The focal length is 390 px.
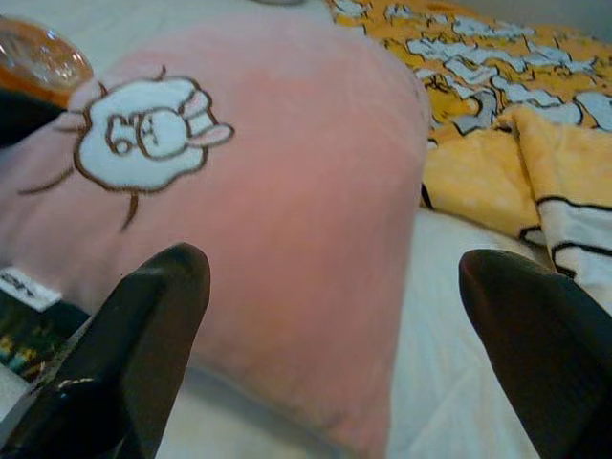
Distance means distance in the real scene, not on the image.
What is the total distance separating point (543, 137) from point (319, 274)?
32.2cm

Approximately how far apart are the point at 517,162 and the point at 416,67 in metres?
0.367

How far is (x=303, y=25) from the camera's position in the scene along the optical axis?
0.317 m

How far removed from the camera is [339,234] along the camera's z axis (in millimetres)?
193

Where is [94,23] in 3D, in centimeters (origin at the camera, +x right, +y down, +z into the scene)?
(-36.8, -35.7, 68.9)

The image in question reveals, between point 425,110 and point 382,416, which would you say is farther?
point 425,110

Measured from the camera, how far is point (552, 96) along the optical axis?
639mm

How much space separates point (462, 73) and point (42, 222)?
687 millimetres

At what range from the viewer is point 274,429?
223mm

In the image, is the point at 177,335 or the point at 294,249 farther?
the point at 294,249

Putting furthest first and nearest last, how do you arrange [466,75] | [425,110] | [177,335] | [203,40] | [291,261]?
[466,75]
[425,110]
[203,40]
[291,261]
[177,335]

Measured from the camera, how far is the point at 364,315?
0.193 metres

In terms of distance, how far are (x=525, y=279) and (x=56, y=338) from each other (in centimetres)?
24.8

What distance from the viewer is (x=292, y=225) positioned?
0.184 m

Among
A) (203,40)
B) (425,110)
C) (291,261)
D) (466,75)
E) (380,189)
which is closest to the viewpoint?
(291,261)

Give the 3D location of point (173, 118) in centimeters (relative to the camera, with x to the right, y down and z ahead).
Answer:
(-6.8, -5.6, 20.5)

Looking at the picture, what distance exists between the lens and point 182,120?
20.5cm

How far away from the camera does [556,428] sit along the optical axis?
0.224 ft

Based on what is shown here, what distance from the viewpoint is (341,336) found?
185 millimetres

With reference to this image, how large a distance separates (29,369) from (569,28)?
4.741 ft

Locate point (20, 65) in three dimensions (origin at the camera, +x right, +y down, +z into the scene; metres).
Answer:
(-0.147, -0.083, 0.204)

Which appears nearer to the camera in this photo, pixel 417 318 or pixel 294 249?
pixel 294 249

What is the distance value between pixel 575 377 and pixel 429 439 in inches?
8.01
